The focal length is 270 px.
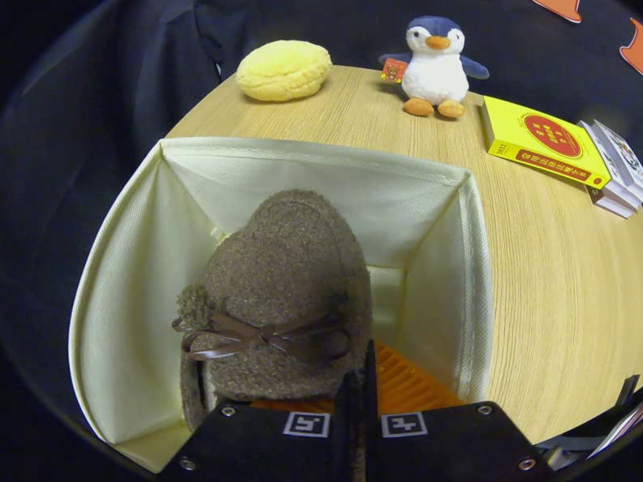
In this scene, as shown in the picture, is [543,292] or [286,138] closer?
[543,292]

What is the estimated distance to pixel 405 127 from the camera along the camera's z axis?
382 millimetres

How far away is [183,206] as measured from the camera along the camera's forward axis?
207mm

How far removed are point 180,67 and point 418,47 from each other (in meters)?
0.730

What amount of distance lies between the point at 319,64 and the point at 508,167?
0.371 meters

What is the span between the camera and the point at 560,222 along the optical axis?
0.295 metres

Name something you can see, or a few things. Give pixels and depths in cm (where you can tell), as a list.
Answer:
- open storage box [114,274]
- wooden table [561,290]: 24.7 cm
- dark ribbon bow [261,337]

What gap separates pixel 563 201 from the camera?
0.312m

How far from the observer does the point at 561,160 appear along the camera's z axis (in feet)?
0.943

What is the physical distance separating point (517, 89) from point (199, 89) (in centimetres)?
96.9

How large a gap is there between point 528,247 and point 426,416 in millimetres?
336

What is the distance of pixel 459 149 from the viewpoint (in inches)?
14.17

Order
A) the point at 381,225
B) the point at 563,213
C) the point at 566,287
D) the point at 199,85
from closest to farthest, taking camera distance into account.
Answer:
1. the point at 381,225
2. the point at 566,287
3. the point at 563,213
4. the point at 199,85

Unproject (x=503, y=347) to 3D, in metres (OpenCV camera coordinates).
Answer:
(0.201, 0.143, 0.227)

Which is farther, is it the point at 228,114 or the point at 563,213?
the point at 228,114

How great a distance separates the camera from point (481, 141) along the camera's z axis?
1.205ft

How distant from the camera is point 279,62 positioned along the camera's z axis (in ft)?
1.063

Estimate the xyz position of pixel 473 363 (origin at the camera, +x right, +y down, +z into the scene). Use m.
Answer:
(0.063, 0.062, 0.089)
